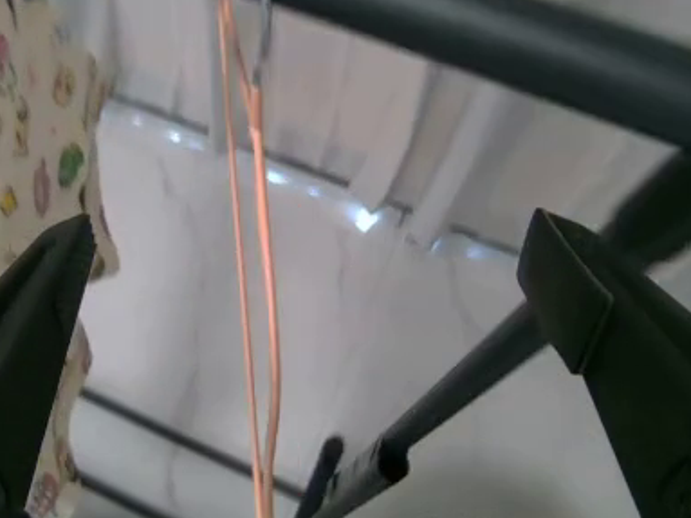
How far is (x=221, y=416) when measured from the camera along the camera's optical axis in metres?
1.178

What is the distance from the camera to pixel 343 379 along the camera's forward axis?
1.259 m

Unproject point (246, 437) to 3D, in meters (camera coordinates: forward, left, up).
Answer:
(1.163, 0.202, -0.359)

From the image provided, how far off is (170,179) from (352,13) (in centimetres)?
133.2

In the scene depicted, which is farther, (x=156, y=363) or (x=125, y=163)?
(x=125, y=163)

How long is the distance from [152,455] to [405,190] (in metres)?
0.770

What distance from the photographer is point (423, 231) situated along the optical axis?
53.96 inches

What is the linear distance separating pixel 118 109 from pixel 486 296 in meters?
1.029

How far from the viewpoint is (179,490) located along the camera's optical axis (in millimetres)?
1102

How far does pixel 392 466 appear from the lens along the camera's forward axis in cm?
48.7

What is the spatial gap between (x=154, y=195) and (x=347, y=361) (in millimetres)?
605

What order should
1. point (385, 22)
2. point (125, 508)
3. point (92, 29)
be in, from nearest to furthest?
point (385, 22)
point (125, 508)
point (92, 29)

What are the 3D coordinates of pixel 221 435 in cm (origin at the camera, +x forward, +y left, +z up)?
(116.0, 25.3, -35.6)

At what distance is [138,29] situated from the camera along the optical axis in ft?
4.151

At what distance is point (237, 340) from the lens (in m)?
1.255

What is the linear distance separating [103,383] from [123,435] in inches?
4.60

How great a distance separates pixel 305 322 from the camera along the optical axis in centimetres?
130.1

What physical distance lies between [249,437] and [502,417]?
53.2 centimetres

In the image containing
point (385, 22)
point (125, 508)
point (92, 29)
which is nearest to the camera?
point (385, 22)

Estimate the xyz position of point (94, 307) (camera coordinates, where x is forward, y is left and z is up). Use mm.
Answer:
(1222, 551, -108)

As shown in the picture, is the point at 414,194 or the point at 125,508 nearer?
the point at 125,508

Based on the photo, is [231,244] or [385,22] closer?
[385,22]

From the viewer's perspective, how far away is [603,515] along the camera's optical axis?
4.048ft
